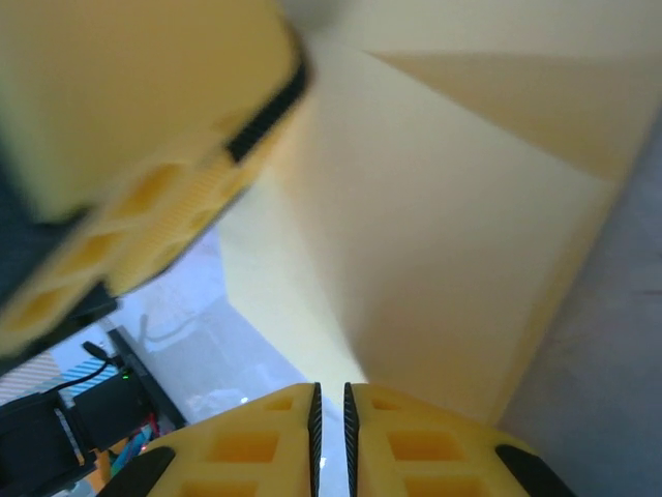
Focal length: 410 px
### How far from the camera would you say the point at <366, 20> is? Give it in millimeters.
61

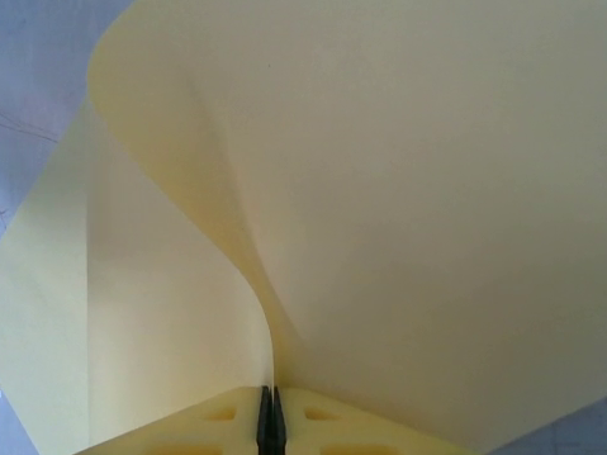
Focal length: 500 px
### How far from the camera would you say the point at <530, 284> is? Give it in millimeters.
72

